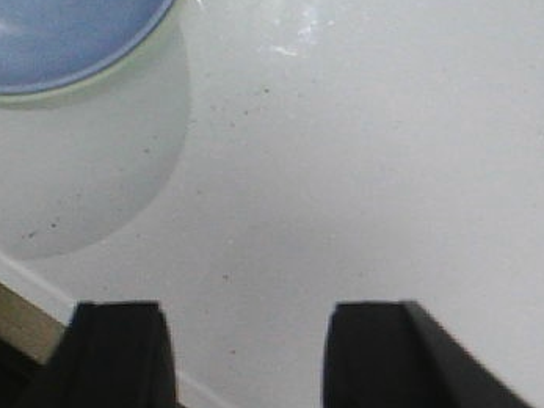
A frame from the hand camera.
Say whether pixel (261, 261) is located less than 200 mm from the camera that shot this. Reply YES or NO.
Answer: NO
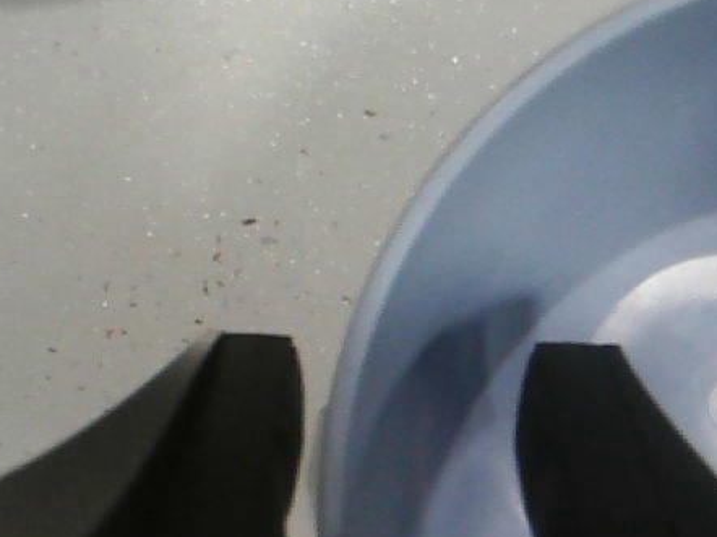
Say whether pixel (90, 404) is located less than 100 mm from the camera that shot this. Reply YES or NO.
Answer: NO
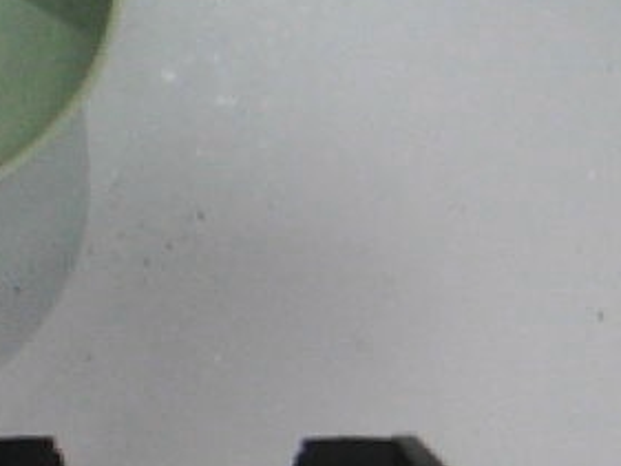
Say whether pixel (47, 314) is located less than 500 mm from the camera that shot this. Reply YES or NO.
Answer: YES
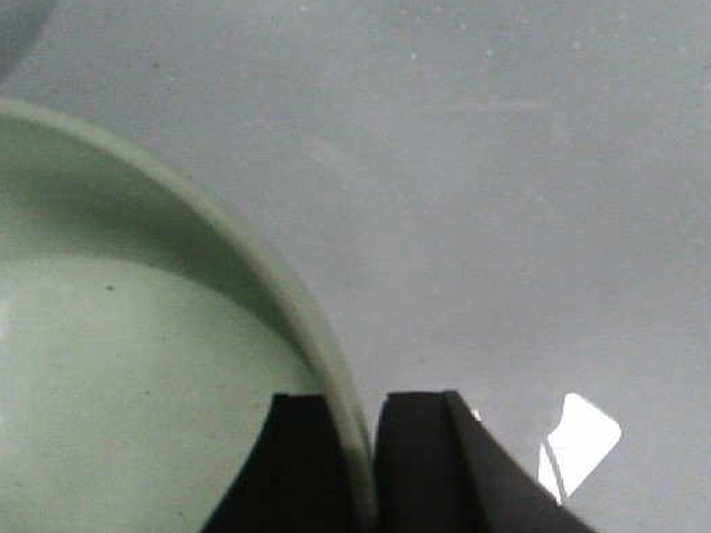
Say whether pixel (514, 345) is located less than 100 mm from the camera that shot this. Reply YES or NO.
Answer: NO
